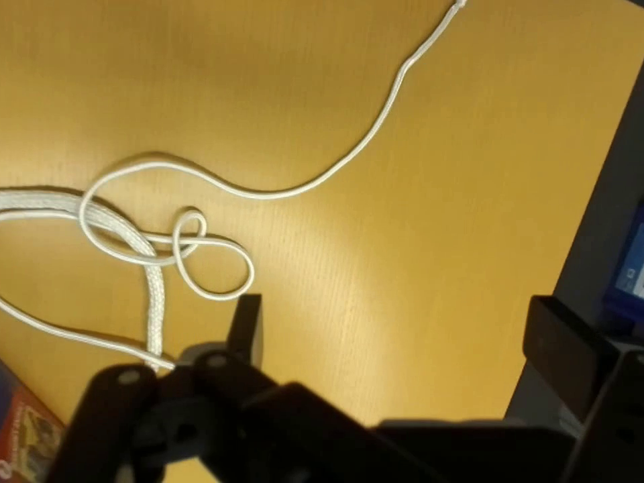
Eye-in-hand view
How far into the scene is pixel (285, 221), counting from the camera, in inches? About 18 in from the camera.
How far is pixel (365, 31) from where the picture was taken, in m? 0.43 m from the camera.
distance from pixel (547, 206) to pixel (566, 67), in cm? Close to 14 cm.
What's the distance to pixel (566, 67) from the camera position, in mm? Approximately 506 mm.
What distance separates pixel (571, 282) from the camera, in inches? Approximately 82 in.
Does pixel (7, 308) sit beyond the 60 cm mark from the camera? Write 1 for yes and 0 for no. 0
